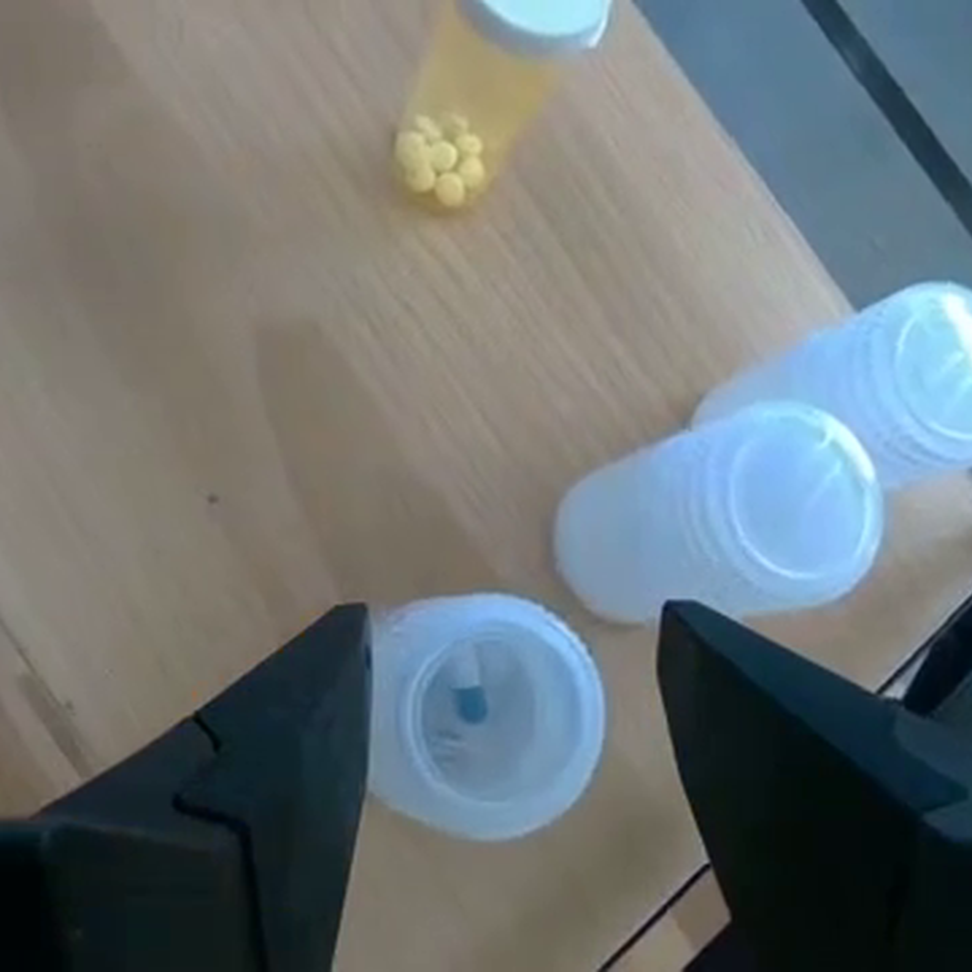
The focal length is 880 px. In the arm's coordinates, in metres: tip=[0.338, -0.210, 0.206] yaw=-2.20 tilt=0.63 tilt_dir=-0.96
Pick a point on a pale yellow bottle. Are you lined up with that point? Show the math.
Pale yellow bottle: at (503, 44)
Going straight down, the gripper lands at: (421, 658)
Offset right in the picture: about 0.000 m
Offset up in the picture: about 0.092 m
Picture right, in the arm's axes = (cos(yaw), sin(yaw)) = (cos(-2.20), sin(-2.20)) = (-0.589, -0.808)
Picture up, in the arm's axes = (-sin(yaw), cos(yaw)) = (0.808, -0.589)
Move = offset right * picture right + offset up * picture up = 0.000 * (-0.589, -0.808) + 0.092 * (0.808, -0.589) = (0.074, -0.054) m
New position = tip + move = (0.338, -0.210) + (0.074, -0.054) = (0.412, -0.264) m
Distance to move = sqrt(0.074^2 + (-0.054)^2) = 0.092 m
Lined up (within 0.02 m)? 0.092 >= 0.02, so no
